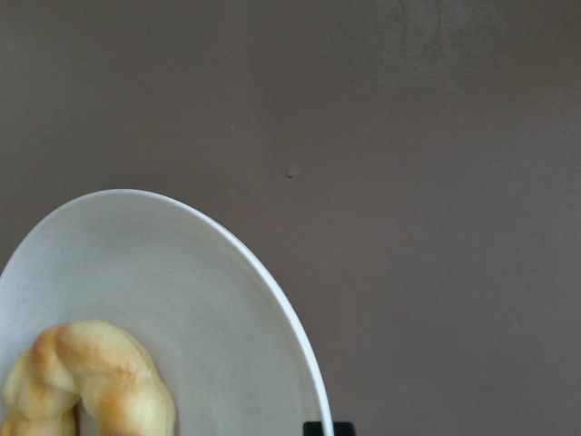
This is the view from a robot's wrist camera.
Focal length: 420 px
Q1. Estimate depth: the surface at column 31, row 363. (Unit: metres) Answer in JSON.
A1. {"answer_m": 0.204}

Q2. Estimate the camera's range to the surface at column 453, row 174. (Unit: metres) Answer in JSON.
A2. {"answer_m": 0.195}

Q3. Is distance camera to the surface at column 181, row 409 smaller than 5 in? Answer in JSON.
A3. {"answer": false}

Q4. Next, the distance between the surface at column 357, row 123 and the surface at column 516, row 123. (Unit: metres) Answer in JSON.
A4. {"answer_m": 0.072}

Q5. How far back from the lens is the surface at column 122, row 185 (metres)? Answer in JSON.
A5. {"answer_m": 0.238}

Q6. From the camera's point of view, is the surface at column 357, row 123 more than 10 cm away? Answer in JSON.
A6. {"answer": true}

